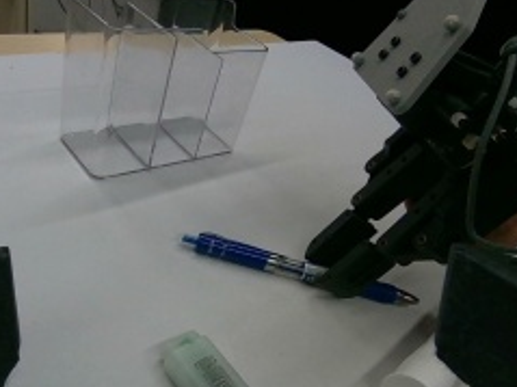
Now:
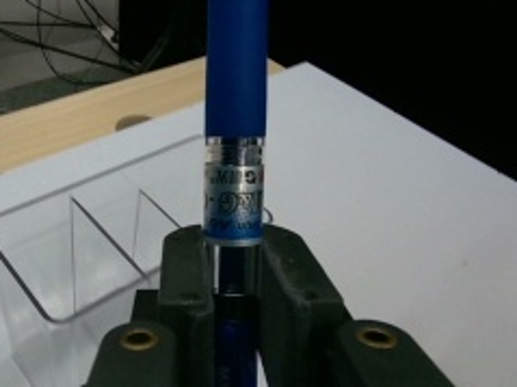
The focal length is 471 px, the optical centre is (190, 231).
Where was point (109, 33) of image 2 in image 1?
hidden
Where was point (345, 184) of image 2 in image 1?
[335, 108]
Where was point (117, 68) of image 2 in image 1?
hidden
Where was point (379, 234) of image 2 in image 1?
[358, 139]
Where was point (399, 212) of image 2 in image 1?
[377, 131]
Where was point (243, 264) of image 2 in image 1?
moved
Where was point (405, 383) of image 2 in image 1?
on the gripper
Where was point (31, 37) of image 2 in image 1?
hidden
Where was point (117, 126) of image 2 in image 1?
hidden
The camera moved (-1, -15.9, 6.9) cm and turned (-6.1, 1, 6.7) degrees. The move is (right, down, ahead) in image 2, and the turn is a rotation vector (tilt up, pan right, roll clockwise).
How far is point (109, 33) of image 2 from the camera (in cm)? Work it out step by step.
Match in image 1: hidden, so can't triangulate
Depth by eye ≈ 183.6 cm
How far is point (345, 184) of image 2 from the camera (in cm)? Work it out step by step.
Match in image 1: (335, 108)
Lens distortion: small
Without the rotation = (335, 108) rotated by (6.1, -1, -6.7) degrees = (312, 37)
Parallax in y = 37 - 184 = -147 px
Pixels from centre = 37 - 231 = -194 px
Depth = (focal length · move down - pixels from centre · move ahead) / parallax = (471 · (-15.9) - (-194) · 6.9) / (-147) = (-7488.9 - (-1338.6)) / (-147) = -6150.3 / (-147) = 41.8 cm
